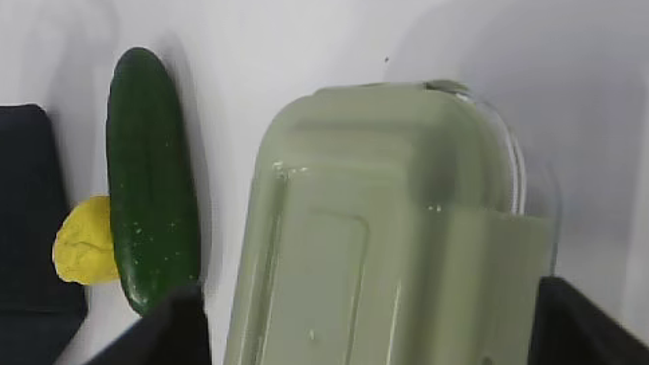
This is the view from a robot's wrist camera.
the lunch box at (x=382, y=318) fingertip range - 4 centimeters
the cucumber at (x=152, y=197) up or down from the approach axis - down
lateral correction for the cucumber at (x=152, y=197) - left
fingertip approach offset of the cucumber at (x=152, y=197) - 22 centimeters
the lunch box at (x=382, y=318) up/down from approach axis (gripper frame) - 2 centimeters down
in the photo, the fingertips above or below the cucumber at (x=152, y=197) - below
